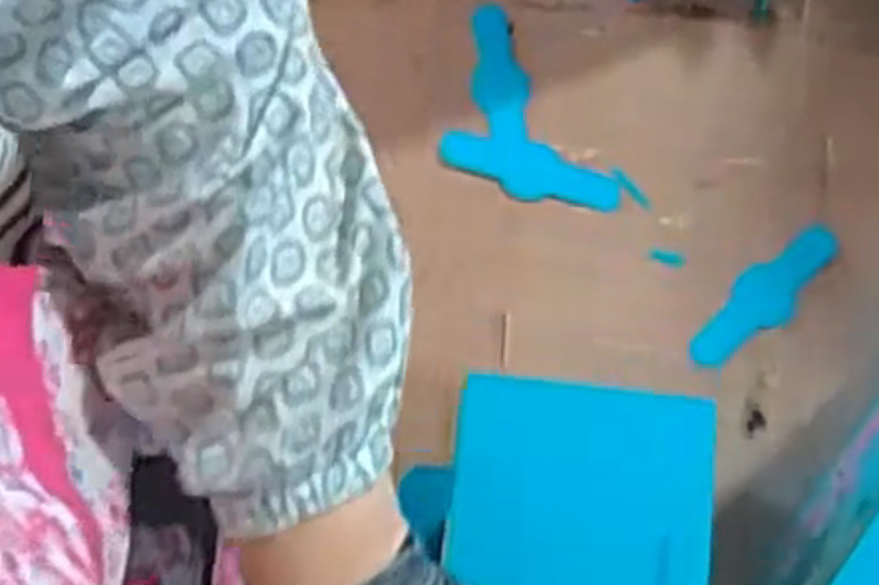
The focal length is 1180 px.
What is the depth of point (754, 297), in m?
0.665
